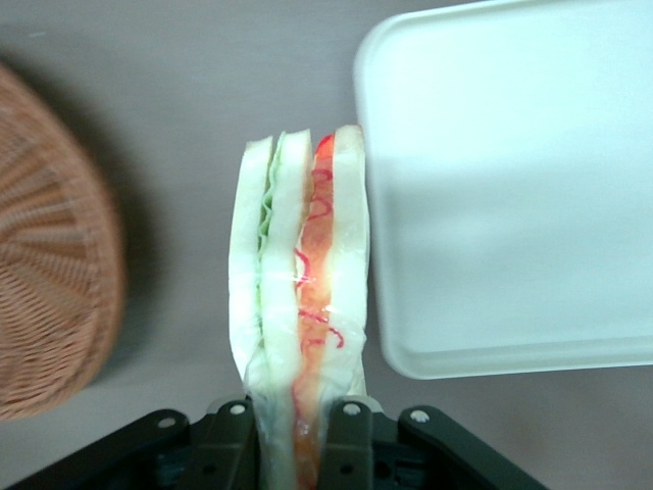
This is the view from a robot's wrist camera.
<question>What depth would a depth sensor at the camera report for the spot at pixel (351, 175), in cm? Format: JSON</question>
<answer>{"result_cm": 15.1}</answer>
<question>Work out whether the spot at pixel (169, 251) or the sandwich near (301, 296) is the more distant one. Format: JSON</question>
<answer>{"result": "spot at pixel (169, 251)"}</answer>
<question>Determine whether the spot at pixel (304, 217) is located at a distance greater than 7 cm from the camera. Format: JSON</question>
<answer>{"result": true}</answer>
